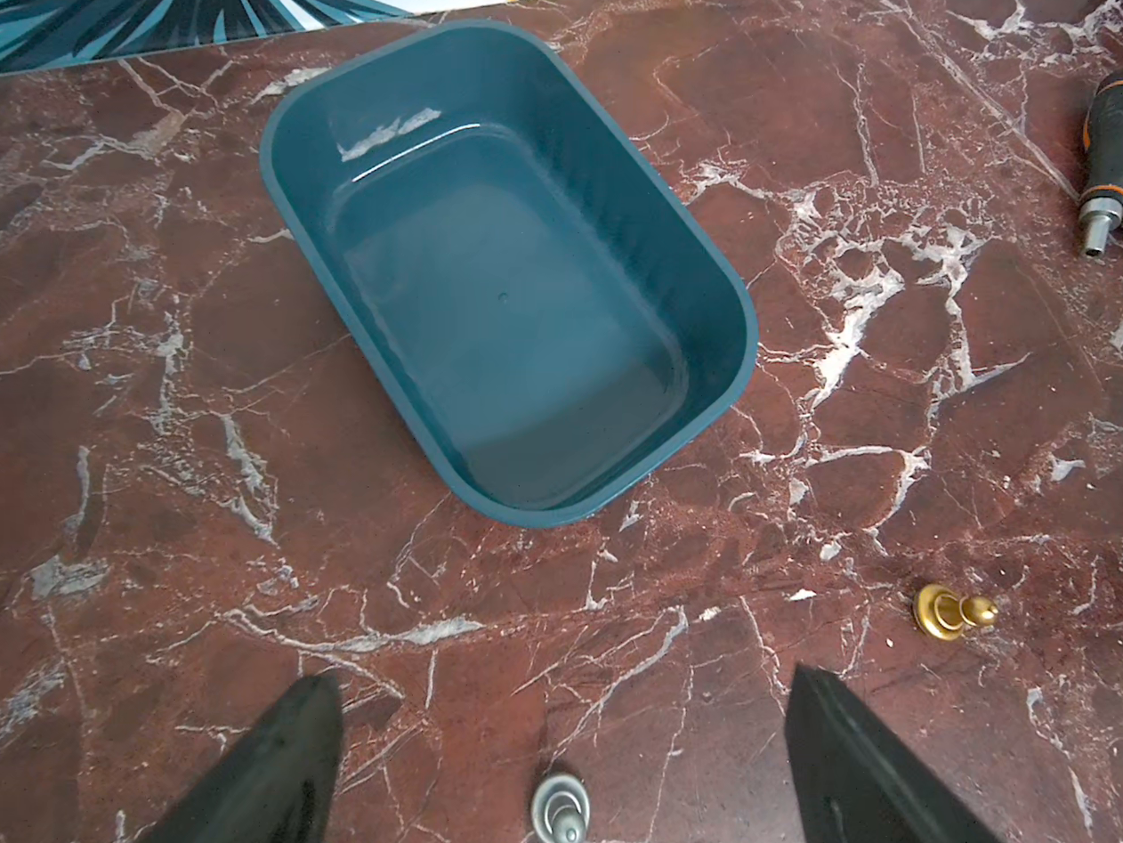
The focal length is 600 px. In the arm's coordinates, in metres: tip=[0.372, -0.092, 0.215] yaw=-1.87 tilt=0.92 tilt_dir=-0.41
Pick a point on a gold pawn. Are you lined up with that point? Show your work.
Gold pawn: pixel (948, 614)
Going straight down, the gripper lands at: (505, 673)
Gap right in the picture ≈ 0.216 m
Gap up in the picture ≈ 0.024 m
Picture right, in the arm's axes = (cos(yaw), sin(yaw)) = (cos(-1.87), sin(-1.87)) = (-0.295, -0.956)
Picture up, in the arm's axes = (-sin(yaw), cos(yaw)) = (0.956, -0.295)
Move = gap right × picture right + gap up × picture up = 0.216 × (-0.295, -0.956) + 0.024 × (0.956, -0.295) = (-0.041, -0.214) m
Goal = tip + move = (0.372, -0.092) + (-0.041, -0.214) = (0.331, -0.306) m
Distance to move = √((-0.041)² + (-0.214)²) = 0.218 m
Lined up (within 0.02 m)? 0.218 ≥ 0.02, so no
